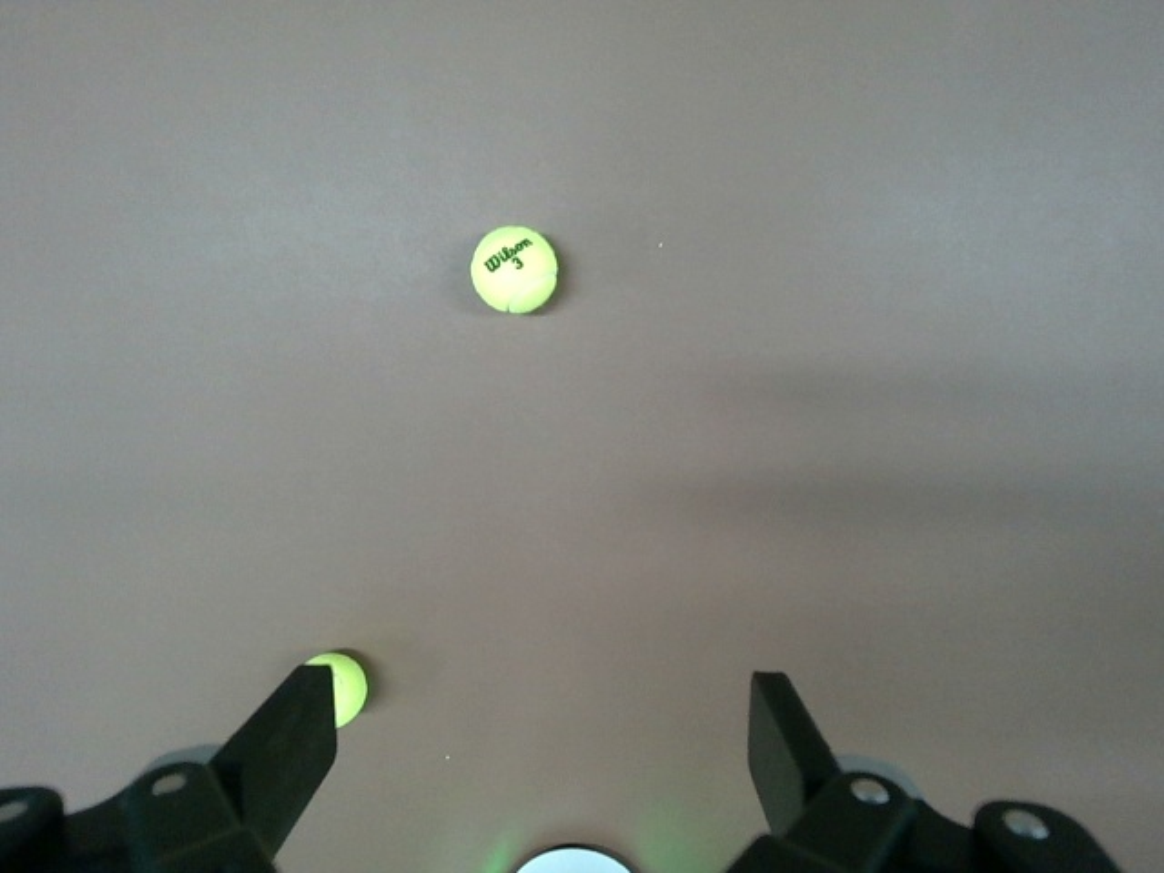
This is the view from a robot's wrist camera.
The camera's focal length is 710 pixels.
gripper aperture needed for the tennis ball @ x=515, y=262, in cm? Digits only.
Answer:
6.7
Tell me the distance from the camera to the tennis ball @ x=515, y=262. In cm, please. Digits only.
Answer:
54.0
